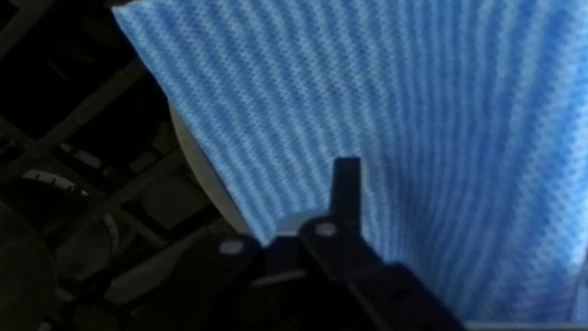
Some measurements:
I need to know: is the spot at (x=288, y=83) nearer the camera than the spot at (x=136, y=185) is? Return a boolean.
true
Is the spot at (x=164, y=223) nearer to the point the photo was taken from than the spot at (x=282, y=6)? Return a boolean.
false
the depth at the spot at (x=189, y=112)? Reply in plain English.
From the lens, the spot at (x=189, y=112) is about 185 mm away.
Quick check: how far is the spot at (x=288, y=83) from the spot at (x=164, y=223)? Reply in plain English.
In the real scene, the spot at (x=288, y=83) and the spot at (x=164, y=223) are separated by 247 mm, point to point.
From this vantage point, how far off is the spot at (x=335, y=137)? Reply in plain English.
The depth of the spot at (x=335, y=137) is 183 mm.
